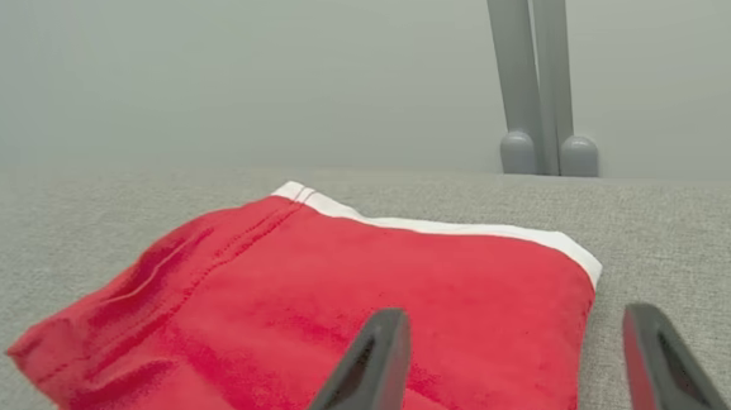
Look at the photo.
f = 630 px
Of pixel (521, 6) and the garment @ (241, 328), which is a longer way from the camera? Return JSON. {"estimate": "pixel (521, 6)"}
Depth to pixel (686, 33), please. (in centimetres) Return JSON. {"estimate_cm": 53.1}
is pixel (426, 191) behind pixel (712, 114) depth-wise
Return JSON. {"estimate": false}
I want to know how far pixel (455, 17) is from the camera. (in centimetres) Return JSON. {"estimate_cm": 63.7}
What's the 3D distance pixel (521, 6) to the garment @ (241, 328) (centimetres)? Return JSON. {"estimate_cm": 48.3}
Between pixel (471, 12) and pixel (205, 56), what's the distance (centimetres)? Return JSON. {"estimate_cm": 34.5}
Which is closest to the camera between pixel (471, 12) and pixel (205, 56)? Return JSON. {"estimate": "pixel (471, 12)"}
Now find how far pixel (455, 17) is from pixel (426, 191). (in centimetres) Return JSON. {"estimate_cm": 32.0}
